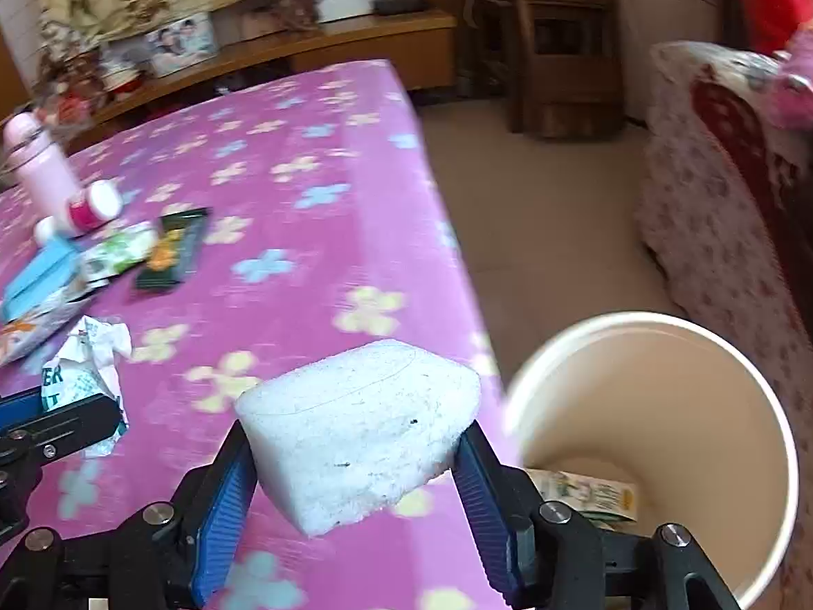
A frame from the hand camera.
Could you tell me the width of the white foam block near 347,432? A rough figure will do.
4 cm

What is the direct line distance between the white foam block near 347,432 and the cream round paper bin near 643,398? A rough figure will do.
38 cm

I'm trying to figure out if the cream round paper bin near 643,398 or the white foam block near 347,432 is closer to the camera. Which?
the white foam block

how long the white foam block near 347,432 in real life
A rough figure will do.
6 cm

